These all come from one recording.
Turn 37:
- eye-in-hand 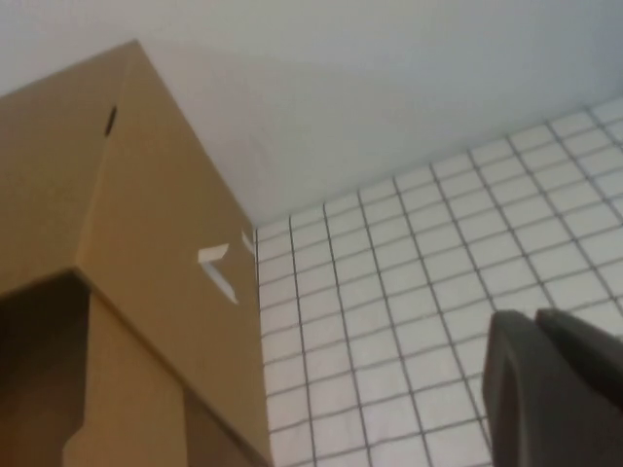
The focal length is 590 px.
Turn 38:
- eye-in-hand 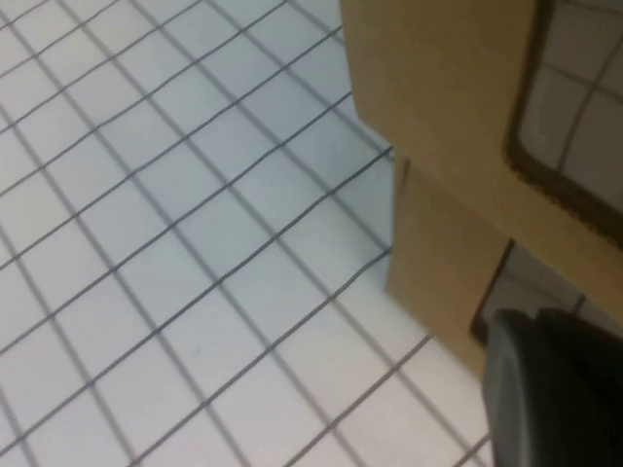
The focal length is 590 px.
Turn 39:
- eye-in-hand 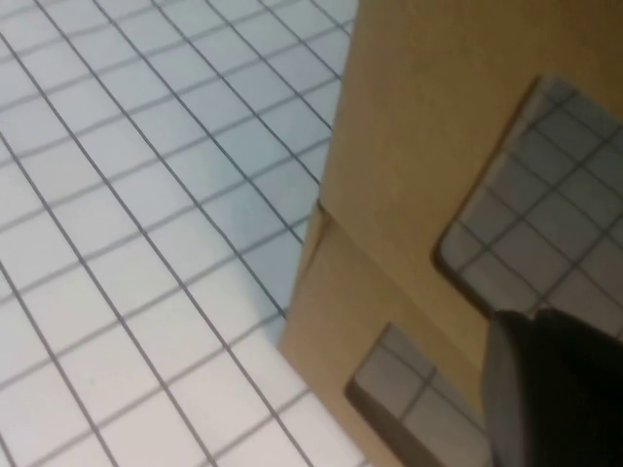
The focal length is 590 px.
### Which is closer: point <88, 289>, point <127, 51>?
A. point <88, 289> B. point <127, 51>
A

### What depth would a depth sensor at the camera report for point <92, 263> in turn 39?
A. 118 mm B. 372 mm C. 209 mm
B

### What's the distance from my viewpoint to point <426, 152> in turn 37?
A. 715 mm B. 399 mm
A

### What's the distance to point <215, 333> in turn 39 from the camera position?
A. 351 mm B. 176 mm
A

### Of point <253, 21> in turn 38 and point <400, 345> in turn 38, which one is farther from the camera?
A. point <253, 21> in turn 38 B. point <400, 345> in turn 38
A

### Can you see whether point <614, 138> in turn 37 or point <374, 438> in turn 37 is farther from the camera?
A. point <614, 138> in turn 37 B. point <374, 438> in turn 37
A

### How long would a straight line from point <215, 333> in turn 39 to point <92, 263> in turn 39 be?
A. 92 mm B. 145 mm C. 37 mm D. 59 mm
A

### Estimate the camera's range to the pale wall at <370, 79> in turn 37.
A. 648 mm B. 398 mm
A

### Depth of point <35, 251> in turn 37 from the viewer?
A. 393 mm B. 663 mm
A

